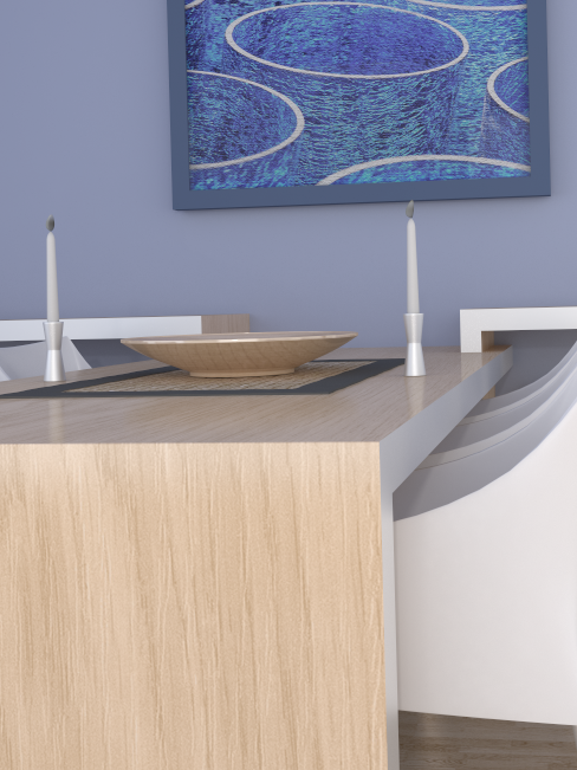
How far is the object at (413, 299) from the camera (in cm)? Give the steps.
Opposite edges: (411, 200), (415, 375)
Physical size ≈ 34.7 cm
Size in pixels = √((415 − 411)² + (375 − 200)²) = 175 px
Focal length ≈ 1050 px
Distance from the camera = focal length × physical size / size in pixels = 1050 × 34.7 / 175 = 208.2 cm
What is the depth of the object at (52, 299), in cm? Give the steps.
Opposite edges: (53, 217), (53, 381)
Physical size ≈ 34.3 cm
Size in pixels = 381 − 217 = 164 px
Distance from the camera = focal length × physical size / size in pixels = 1050 × 34.3 / 164 = 219.6 cm
